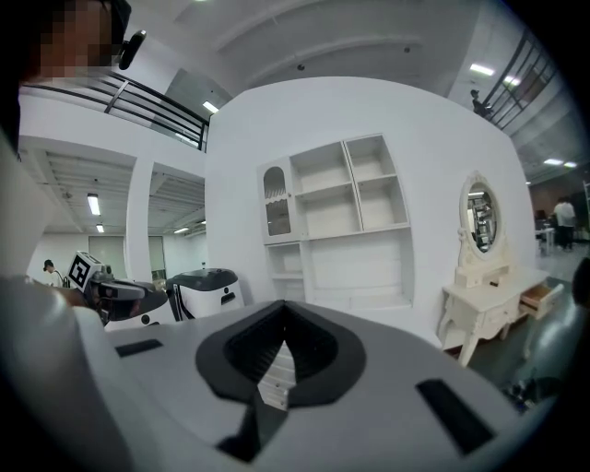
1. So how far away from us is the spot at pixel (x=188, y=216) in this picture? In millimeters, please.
3802 millimeters.
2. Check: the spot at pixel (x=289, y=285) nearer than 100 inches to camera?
Yes.
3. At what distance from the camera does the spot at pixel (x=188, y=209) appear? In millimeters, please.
3232 millimeters.
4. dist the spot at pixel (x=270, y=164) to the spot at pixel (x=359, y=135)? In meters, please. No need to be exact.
0.81 meters.
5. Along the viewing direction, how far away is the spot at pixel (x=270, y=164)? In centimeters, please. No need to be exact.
102 centimeters.
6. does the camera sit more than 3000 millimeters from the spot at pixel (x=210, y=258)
No.
